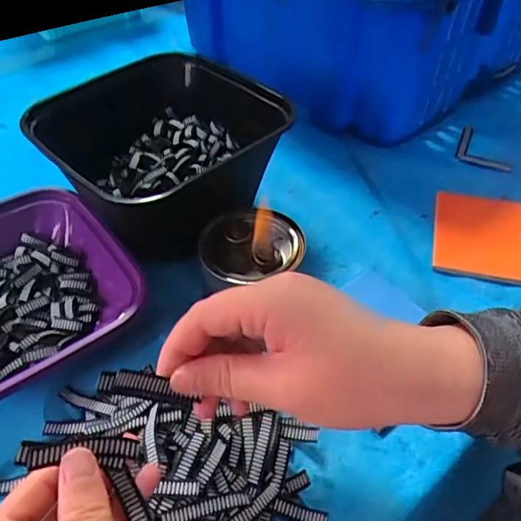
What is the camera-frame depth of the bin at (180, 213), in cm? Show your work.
Opposite edges: (55, 94), (194, 251)
Physical size across the line of sight ≈ 18.9 cm
Size in the image = √((194 - 55)² + (251 - 94)²) = 210 px
Focal length ≈ 500 px
Distance from the camera = focal length × physical size / size in the image = 500 × 18.9 / 210 = 45.0 cm
